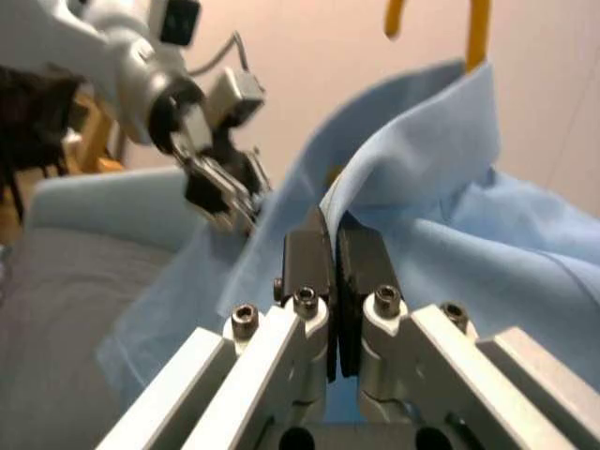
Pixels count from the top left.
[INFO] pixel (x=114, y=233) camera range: 105.3 centimetres
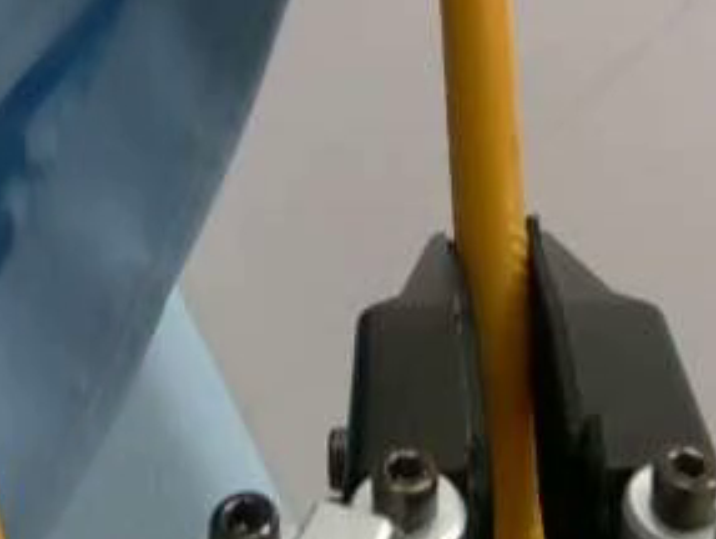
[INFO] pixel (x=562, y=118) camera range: 69.6 centimetres
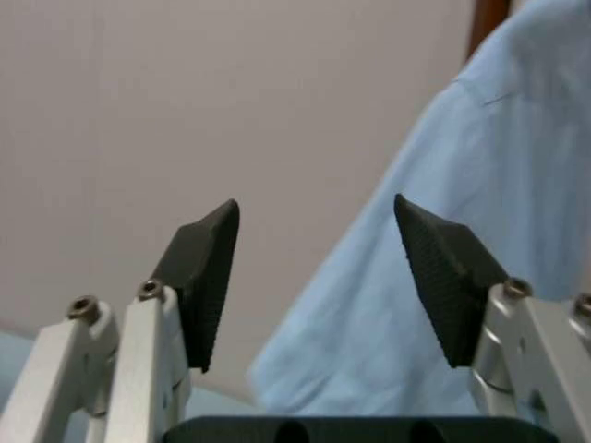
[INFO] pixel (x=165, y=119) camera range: 55.0 centimetres
